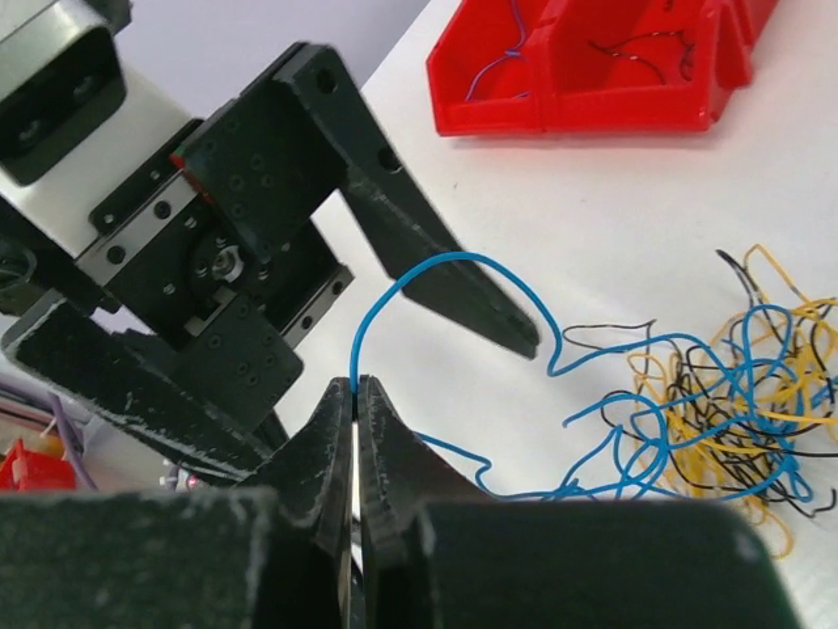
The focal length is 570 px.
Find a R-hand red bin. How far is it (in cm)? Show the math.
Location: (613, 66)
Opposite edges: (427, 68), (752, 68)
Size in the image = 752 − 427 = 325 px
True size ≈ 24.5 cm
Distance = focal length × true size ÷ size in the image = 570 × 24.5 ÷ 325 = 43.0 cm
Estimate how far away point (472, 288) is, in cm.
19.2
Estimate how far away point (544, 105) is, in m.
0.42
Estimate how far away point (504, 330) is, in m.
0.20
